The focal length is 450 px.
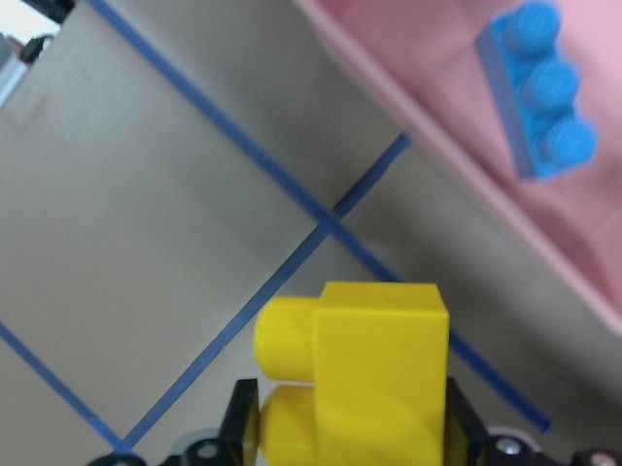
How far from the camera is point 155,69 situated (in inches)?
12.32

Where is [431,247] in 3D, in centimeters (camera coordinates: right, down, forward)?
(8.0, 1.0, 30.9)

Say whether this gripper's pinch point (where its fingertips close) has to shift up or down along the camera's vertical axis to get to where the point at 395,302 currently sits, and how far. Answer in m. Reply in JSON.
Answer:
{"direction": "up", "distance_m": 0.037}

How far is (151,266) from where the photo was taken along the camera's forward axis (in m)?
0.329

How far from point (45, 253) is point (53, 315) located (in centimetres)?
4.7

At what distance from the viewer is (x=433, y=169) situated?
30.4 cm

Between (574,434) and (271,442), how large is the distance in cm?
26.9

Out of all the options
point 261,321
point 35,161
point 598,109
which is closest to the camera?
point 261,321

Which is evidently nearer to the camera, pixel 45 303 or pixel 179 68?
pixel 179 68

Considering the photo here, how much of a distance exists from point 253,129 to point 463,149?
143 mm

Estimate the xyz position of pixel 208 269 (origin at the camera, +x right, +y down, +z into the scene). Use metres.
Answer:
(-0.077, 0.027, 0.325)

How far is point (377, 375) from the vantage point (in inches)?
5.38

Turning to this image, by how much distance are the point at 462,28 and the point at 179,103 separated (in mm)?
196

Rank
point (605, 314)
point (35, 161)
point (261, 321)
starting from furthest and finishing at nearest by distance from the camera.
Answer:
point (35, 161), point (605, 314), point (261, 321)

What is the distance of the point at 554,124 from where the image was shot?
24.9 cm

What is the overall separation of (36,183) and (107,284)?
0.091m

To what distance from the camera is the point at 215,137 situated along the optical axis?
31.4 centimetres

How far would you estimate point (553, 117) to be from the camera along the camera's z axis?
251 mm

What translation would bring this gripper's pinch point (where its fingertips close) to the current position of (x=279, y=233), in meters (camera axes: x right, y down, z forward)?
(-0.037, -0.058, 0.157)

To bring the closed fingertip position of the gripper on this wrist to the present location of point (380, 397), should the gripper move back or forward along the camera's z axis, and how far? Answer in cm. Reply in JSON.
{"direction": "back", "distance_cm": 2.3}

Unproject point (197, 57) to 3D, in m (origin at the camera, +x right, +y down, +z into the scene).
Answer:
(-0.081, -0.120, 0.309)

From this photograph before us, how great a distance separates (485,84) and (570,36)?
0.061m

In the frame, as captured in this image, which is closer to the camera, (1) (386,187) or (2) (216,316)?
(1) (386,187)

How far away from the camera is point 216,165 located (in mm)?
316

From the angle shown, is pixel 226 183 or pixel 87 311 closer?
pixel 226 183

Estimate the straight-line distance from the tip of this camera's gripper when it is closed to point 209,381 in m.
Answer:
0.205

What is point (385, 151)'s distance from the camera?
0.997ft
